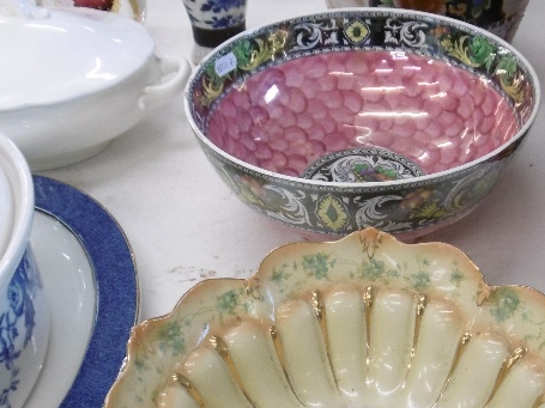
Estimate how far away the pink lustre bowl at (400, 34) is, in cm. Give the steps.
Endpoints: (185, 109), (538, 109)
Real span ≈ 29.8 cm
Span in the image = 538 − 185 = 353 px
Focal length ≈ 790 px
Depth = focal length × real span ÷ span in the image = 790 × 29.8 ÷ 353 = 66.7 cm
